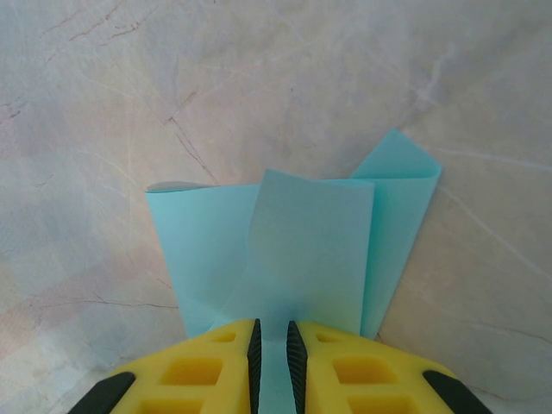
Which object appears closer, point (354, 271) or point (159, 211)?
point (354, 271)

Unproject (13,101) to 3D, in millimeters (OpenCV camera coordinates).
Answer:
(-95, -39, 123)

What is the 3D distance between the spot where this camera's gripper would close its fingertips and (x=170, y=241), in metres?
0.042

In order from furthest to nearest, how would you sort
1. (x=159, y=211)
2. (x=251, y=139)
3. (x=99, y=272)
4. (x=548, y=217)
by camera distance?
(x=99, y=272), (x=159, y=211), (x=251, y=139), (x=548, y=217)

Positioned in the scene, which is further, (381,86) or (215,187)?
(215,187)

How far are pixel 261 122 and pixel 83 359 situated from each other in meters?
0.166

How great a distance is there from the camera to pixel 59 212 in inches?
5.26

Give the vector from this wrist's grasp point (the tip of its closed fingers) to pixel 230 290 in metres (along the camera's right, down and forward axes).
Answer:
(-0.013, -0.012, 0.003)

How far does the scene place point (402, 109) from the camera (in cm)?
6.0

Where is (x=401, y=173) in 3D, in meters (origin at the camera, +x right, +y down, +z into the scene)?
(0.024, -0.006, 0.064)

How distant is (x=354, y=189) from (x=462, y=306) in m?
0.032

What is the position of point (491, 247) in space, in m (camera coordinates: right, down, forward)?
(0.040, 0.007, 0.061)

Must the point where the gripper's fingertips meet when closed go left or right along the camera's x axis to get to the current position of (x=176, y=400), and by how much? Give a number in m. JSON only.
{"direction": "left", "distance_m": 0.018}

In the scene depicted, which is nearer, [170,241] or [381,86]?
[381,86]

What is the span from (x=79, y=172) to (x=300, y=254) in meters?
0.086

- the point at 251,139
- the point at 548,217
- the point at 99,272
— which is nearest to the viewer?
the point at 548,217

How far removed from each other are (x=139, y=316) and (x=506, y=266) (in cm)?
12.1

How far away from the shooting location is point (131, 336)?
139mm

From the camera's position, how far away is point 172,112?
87 mm

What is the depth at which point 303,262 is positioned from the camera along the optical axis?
79mm

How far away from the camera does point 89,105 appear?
4.05 inches

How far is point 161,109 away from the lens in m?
0.089

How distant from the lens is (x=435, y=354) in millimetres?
73

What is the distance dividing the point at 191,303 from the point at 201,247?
2.3 cm

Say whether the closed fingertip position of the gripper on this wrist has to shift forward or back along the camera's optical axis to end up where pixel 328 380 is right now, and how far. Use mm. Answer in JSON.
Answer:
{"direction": "back", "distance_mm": 33}

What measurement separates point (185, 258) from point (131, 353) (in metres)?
0.072

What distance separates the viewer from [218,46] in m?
0.074
